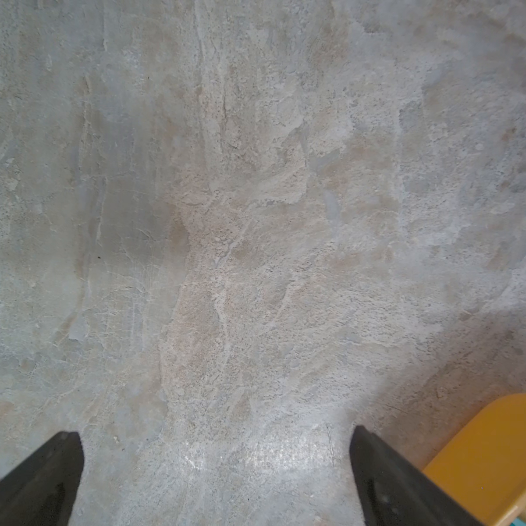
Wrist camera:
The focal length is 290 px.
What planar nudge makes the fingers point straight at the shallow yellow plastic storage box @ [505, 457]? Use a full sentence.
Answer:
To point right at the shallow yellow plastic storage box, I need to shift 157 mm right and 70 mm down.
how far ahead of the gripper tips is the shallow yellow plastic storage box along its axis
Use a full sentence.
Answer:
The fingertips would come level with the shallow yellow plastic storage box after a forward move of 38 mm.
